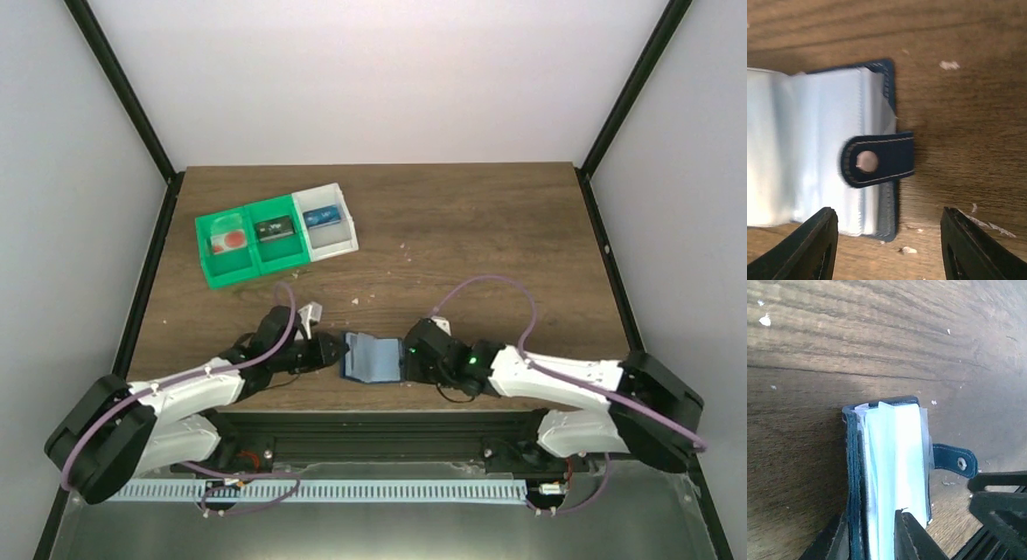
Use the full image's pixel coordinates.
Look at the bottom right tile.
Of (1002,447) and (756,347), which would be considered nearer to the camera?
(756,347)

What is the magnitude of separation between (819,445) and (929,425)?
0.117m

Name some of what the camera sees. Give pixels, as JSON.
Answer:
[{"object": "holder", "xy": [889, 463]}]

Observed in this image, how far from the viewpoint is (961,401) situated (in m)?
0.290

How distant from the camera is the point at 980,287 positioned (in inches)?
13.41

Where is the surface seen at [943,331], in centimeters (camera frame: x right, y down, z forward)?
(5.3, -8.4, 26.1)

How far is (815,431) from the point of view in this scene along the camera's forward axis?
142 mm

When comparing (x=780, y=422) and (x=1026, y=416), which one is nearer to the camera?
(x=780, y=422)

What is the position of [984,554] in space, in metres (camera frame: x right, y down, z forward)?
(0.122, 0.168, 0.332)

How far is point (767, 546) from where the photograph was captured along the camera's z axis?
118 mm

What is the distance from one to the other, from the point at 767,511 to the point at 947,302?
24.6 cm

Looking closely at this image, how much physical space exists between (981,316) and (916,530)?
331 millimetres

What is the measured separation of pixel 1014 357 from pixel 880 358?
0.352 meters

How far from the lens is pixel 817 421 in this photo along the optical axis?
0.470ft

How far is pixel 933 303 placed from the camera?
0.813 ft

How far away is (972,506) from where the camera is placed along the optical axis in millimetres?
185

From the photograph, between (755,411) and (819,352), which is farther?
(819,352)

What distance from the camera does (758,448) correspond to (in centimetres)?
11.7
